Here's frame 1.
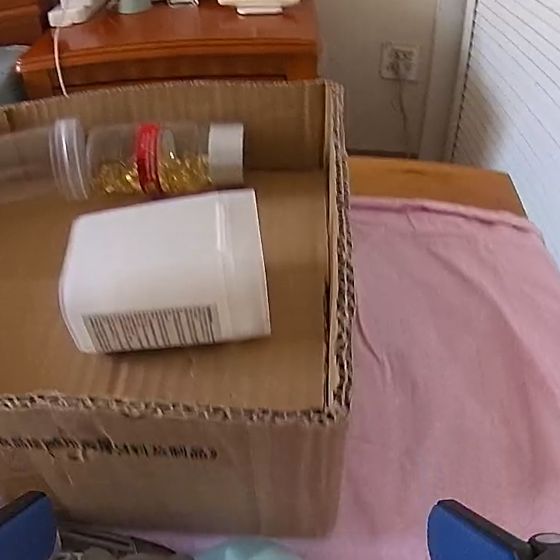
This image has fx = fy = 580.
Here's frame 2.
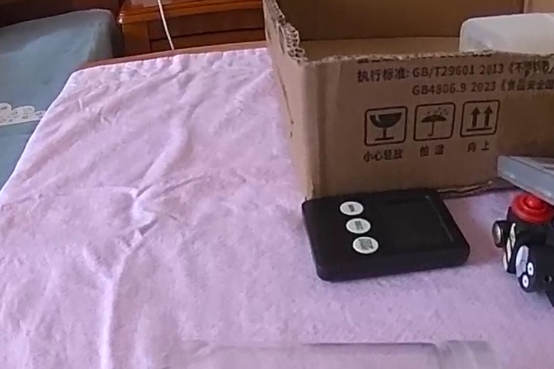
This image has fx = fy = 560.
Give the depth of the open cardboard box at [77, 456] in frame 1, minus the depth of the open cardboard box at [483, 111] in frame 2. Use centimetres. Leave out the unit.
-8.3
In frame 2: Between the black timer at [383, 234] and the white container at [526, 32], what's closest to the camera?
black timer
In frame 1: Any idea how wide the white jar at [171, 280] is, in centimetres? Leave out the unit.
8.3
